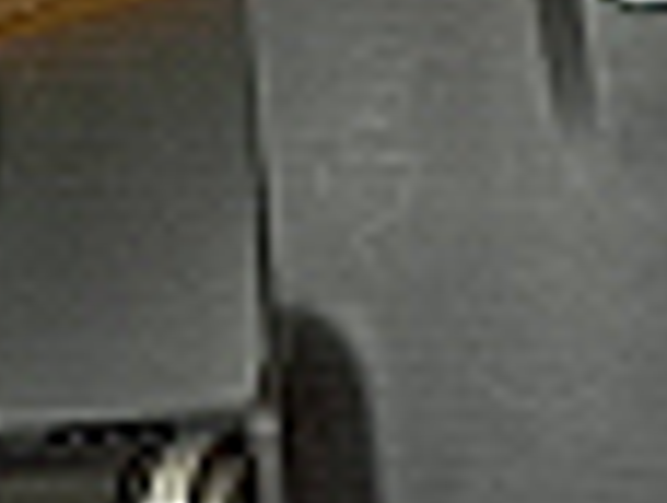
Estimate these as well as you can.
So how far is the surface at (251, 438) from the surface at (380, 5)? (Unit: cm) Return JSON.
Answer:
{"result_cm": 20.5}
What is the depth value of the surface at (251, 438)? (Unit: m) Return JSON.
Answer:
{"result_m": 0.418}
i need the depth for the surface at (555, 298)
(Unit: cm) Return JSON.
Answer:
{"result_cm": 44.8}
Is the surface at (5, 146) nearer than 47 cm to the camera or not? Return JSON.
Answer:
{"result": false}
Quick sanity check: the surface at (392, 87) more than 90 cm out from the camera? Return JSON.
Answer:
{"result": false}
